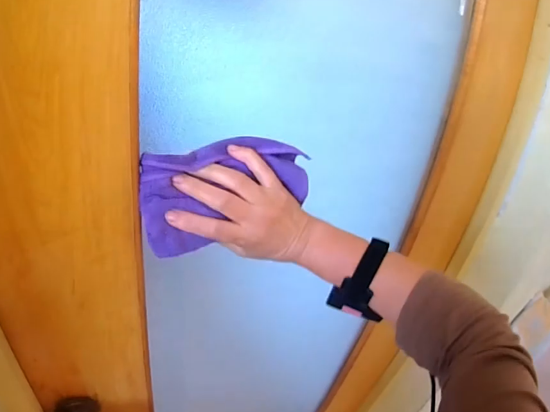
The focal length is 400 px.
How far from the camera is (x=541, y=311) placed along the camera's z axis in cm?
84.5

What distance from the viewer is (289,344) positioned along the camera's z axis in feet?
3.336

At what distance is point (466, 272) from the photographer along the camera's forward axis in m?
0.756

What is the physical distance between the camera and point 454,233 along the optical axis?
2.303 feet

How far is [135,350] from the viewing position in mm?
457

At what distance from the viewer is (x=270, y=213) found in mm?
377

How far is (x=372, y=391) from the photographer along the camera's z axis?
3.580ft

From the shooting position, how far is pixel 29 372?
0.392 m

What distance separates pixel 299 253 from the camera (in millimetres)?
408

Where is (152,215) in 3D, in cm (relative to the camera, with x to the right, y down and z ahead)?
(-10.7, 0.8, 33.8)

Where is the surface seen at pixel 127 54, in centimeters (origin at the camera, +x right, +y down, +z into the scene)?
(-10.9, -11.8, 27.2)

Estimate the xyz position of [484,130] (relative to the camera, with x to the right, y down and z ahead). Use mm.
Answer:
(344, -124, 572)
